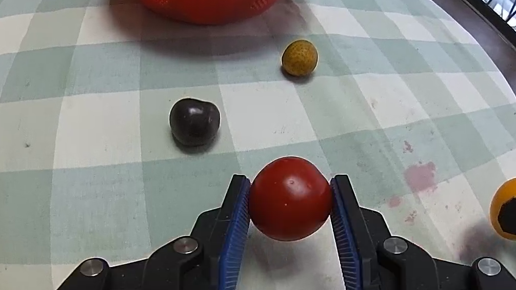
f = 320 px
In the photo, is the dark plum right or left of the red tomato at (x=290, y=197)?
Left
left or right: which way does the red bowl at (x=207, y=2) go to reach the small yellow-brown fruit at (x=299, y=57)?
Right
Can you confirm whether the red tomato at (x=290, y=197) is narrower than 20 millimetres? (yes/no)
No
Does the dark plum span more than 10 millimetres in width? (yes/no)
Yes
